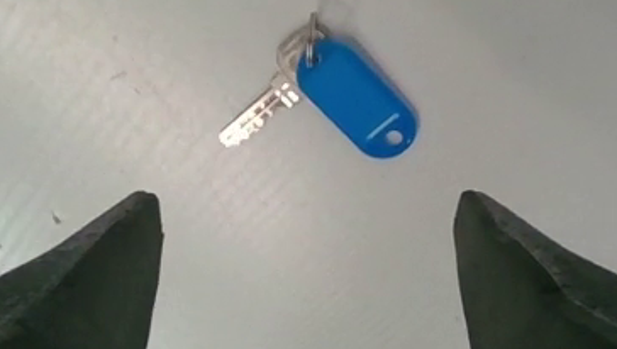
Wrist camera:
**Question:** How far from the camera would you say the blue key at x=344, y=100 is?
[a] 17.0 cm
[b] 23.9 cm
**Answer:** [b]

**Question:** How far from the camera would you say the point at x=261, y=263 is?
[a] 27.5 cm
[b] 9.3 cm
[c] 15.9 cm
**Answer:** [a]

**Question:** How far from the camera would you say the point at x=100, y=227 is?
[a] 18.8 cm
[b] 12.0 cm
**Answer:** [b]

**Question:** How far from the camera would you say the point at x=63, y=305 is?
[a] 9.3 cm
[b] 3.4 cm
[c] 5.6 cm
**Answer:** [a]

**Question:** How far from the camera would you say the point at x=494, y=278 is?
[a] 4.0 cm
[b] 12.1 cm
[c] 6.9 cm
**Answer:** [b]

